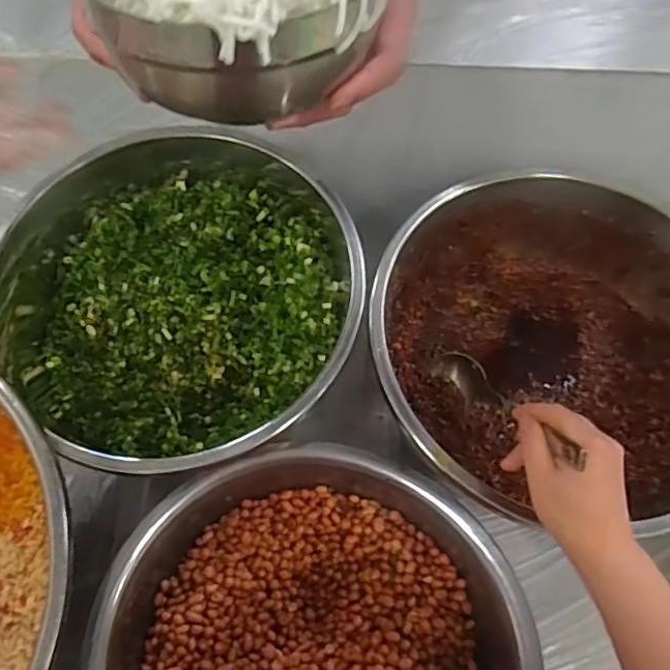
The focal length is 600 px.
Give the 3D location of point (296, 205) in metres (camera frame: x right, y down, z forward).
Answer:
(-0.043, -0.135, 0.648)

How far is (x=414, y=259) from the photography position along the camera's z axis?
2.041 feet

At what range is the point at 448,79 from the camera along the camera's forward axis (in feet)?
1.833

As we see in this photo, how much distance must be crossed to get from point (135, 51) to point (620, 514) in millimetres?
417

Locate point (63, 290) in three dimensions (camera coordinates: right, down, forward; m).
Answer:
(-0.292, -0.046, 0.623)

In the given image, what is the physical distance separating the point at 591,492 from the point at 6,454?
0.462 m

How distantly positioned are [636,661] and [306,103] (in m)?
0.393

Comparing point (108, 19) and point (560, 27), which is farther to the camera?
point (560, 27)

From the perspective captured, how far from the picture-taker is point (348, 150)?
620 millimetres

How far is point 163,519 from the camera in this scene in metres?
0.507

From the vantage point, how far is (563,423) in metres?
0.424

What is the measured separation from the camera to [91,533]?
579mm

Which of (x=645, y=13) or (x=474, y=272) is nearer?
(x=645, y=13)

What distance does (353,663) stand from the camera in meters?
0.493

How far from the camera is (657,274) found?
649mm

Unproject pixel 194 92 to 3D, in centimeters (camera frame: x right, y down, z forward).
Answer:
(-8.7, -14.5, 37.0)

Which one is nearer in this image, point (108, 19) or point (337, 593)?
point (108, 19)

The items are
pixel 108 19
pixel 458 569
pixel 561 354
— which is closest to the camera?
pixel 108 19

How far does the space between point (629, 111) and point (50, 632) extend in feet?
2.129

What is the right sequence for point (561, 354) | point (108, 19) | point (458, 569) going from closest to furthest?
point (108, 19)
point (458, 569)
point (561, 354)

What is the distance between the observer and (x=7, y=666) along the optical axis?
40.9 centimetres

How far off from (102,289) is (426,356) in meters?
0.357

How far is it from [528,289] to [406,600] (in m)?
0.354
